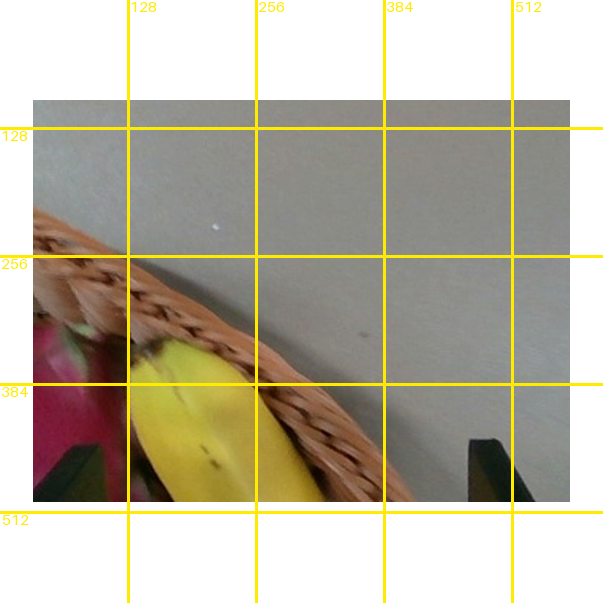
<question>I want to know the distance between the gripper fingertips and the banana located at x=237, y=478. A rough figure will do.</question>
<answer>34 mm</answer>
